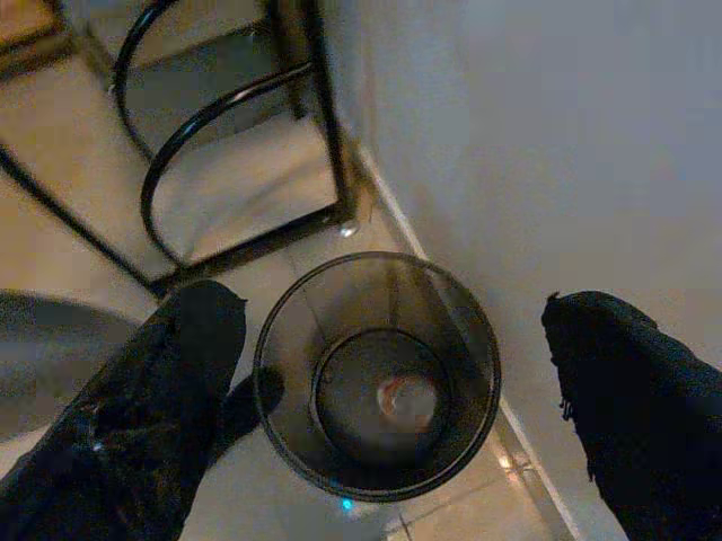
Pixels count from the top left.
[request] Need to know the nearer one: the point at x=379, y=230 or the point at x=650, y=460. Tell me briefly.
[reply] That's the point at x=650, y=460.
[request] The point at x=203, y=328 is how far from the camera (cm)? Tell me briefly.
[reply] Roughly 8.3 cm from the viewpoint.
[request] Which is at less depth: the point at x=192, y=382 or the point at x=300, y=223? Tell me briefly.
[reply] Should be the point at x=192, y=382.
